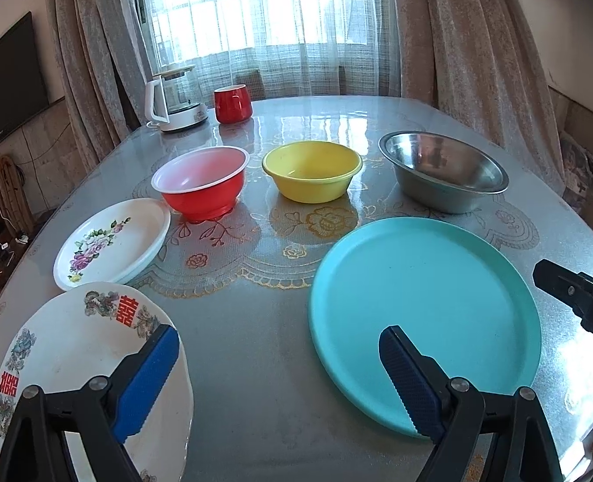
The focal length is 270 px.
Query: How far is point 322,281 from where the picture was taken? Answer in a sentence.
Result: The distance from the camera to point 322,281 comes out to 20.4 cm.
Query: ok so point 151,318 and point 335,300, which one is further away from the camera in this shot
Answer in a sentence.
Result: Out of point 151,318 and point 335,300, the one further from the camera is point 335,300.
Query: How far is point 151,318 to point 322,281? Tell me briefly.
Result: Going straight from point 151,318 to point 322,281 covers 12.8 cm.
